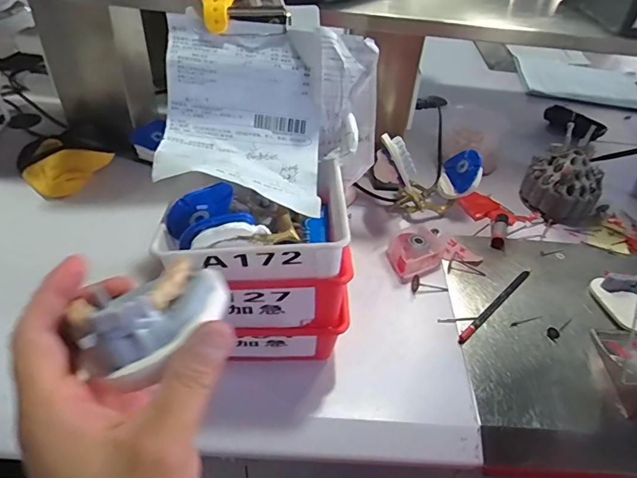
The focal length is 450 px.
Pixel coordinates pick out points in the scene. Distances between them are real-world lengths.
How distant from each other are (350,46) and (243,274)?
0.830 feet

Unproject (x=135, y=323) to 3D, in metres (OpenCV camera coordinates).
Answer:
(-0.083, 0.038, 0.208)

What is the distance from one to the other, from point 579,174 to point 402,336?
1.177 ft

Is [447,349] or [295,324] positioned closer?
[295,324]

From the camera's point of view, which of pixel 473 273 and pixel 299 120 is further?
pixel 473 273

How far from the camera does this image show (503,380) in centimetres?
44.7

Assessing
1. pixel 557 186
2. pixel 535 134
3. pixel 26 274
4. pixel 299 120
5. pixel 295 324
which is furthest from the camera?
pixel 535 134

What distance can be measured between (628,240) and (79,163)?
0.758 meters

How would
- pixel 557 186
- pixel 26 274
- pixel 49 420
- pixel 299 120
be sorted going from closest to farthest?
pixel 49 420
pixel 299 120
pixel 26 274
pixel 557 186

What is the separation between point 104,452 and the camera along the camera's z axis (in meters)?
0.187

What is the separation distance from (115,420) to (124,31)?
66.3cm

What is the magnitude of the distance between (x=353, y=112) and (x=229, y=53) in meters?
0.135

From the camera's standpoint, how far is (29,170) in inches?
24.38

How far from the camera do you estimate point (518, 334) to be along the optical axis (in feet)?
1.610

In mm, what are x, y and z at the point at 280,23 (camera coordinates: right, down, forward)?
(-36, -205, 432)

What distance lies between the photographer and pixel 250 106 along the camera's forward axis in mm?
449

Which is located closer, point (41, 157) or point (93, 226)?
point (93, 226)

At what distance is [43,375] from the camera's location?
196 millimetres

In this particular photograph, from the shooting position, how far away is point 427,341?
47.9cm

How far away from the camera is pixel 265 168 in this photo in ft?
1.441

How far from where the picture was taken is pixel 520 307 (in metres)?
0.513

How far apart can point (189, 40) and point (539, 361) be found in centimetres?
47.4

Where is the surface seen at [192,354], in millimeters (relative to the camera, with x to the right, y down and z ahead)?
(-57, 53, 208)
